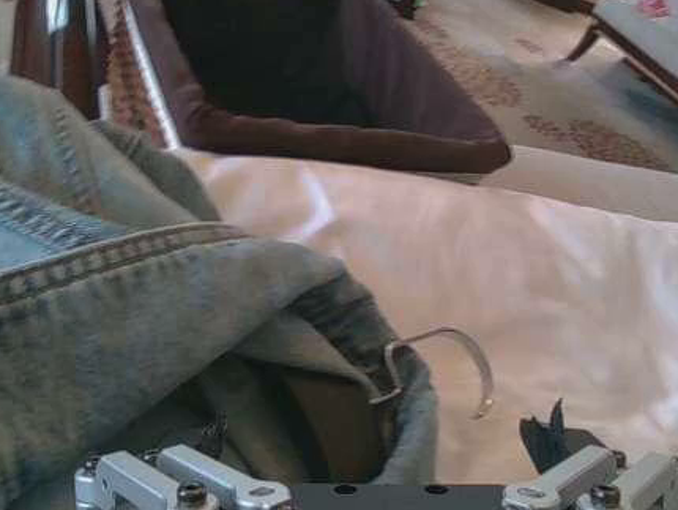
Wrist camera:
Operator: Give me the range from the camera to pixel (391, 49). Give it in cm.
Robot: 75.0 cm
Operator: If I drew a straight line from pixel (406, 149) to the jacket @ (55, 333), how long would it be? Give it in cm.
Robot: 38.1 cm
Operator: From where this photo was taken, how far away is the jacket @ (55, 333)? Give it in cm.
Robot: 19.5 cm
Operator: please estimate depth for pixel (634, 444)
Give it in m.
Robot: 0.389 m
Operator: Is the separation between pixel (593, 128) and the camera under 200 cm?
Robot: No
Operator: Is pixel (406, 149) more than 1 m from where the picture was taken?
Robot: No
